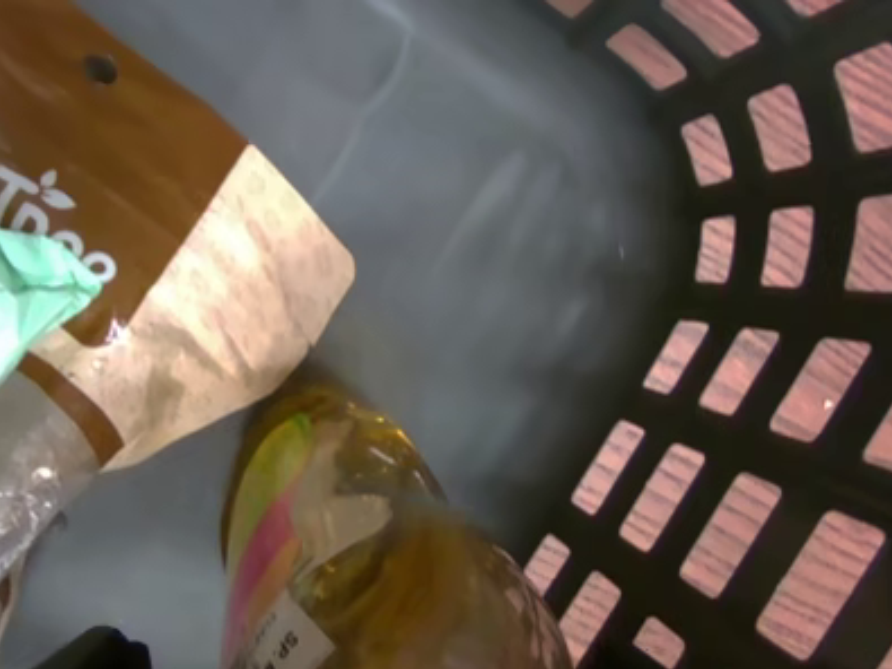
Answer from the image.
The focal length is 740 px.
- Which side border of the image, right or left, has less space between it and the brown pouch at (x=154, y=249)?
= left
- Would the left arm have the shorter reach to the brown pouch at (x=154, y=249), if arms stood at the photo's left and right edges?
= yes
